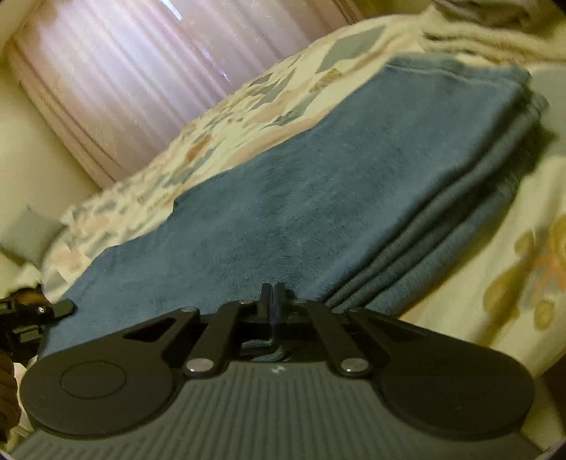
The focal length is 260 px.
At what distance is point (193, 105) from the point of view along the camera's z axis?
5.850 feet

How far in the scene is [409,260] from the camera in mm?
103

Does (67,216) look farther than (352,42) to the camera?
Yes

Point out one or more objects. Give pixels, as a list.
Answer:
- patchwork quilt [219,142]

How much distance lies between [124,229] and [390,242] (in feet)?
2.426

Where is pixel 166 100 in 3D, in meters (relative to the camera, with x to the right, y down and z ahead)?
(-0.852, -0.959, 1.721)

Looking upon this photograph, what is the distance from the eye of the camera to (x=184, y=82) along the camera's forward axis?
5.463ft

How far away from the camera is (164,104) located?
173.4 centimetres

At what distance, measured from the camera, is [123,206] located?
0.947 metres

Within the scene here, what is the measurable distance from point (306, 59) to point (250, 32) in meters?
1.338

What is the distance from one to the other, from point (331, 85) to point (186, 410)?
503 millimetres

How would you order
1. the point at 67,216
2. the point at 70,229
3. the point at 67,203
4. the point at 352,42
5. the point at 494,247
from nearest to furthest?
the point at 494,247 → the point at 352,42 → the point at 70,229 → the point at 67,216 → the point at 67,203

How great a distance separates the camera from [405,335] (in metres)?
0.068

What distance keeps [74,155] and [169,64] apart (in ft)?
3.845

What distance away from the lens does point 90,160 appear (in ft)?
5.998

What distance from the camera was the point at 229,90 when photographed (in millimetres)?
1760

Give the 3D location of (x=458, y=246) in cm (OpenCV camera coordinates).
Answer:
(8.2, 0.9, 10.0)

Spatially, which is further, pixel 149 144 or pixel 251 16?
pixel 149 144
